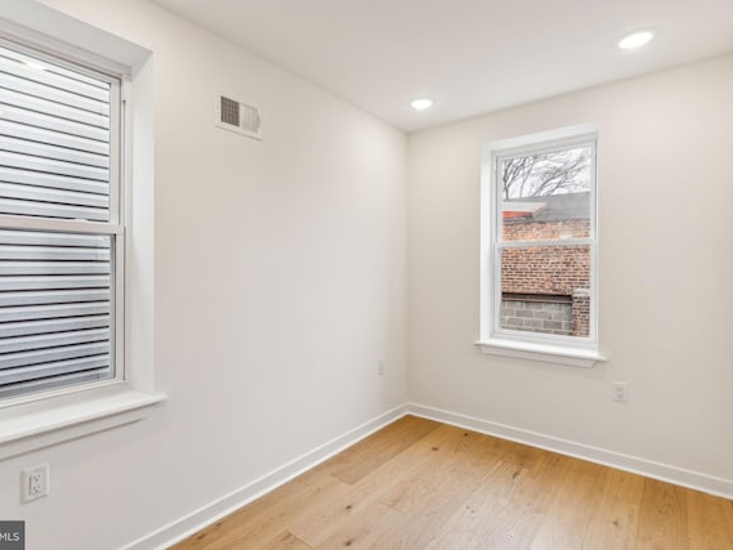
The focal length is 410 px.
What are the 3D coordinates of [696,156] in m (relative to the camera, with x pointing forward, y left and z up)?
(2.47, -1.89, 0.68)

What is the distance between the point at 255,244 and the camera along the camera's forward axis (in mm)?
2290

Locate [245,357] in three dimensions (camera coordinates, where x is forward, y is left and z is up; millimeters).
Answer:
(2244, 669, -454)

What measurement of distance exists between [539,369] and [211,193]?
2.48 meters

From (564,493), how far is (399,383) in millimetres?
1484

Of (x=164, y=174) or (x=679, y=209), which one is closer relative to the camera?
(x=164, y=174)

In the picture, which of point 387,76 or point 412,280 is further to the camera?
point 412,280

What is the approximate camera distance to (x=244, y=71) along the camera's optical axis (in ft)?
7.27

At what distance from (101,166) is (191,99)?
526mm

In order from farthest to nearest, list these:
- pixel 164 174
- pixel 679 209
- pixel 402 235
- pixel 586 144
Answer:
pixel 402 235 → pixel 586 144 → pixel 679 209 → pixel 164 174

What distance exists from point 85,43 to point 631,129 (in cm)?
300

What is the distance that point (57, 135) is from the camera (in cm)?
172

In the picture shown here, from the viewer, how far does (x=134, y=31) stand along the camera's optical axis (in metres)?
1.75

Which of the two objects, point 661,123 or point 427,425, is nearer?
point 661,123

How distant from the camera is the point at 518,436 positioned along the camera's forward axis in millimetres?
3098

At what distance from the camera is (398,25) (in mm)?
2043

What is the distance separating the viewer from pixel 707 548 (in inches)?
77.7

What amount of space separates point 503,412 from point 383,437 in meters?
0.93

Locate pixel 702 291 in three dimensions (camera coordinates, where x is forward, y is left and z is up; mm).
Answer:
(2464, -1923, -97)

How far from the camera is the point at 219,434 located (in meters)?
2.12

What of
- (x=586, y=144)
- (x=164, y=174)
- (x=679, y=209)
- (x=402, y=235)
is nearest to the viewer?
(x=164, y=174)

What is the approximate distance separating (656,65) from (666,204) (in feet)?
2.66

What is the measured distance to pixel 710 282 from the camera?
2441 mm
